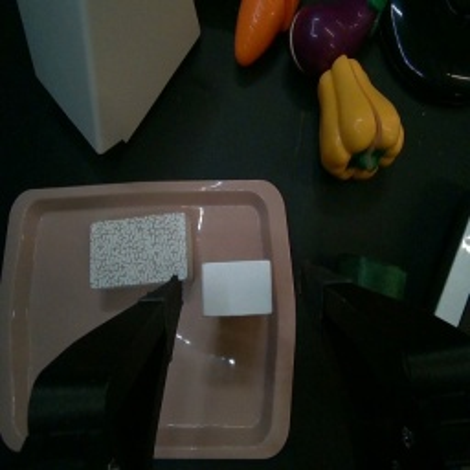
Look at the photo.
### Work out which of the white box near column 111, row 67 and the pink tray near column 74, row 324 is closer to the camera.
Of the white box near column 111, row 67 and the pink tray near column 74, row 324, the shallower in depth is the white box.

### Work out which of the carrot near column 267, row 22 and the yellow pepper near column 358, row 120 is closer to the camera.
Of the carrot near column 267, row 22 and the yellow pepper near column 358, row 120, the shallower in depth is the yellow pepper.

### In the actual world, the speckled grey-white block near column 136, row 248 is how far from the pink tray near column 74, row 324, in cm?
Going straight from the speckled grey-white block near column 136, row 248 to the pink tray near column 74, row 324 covers 6.8 centimeters.

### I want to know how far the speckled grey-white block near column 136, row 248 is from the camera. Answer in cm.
In camera coordinates, the speckled grey-white block near column 136, row 248 has a depth of 18.0 centimeters.

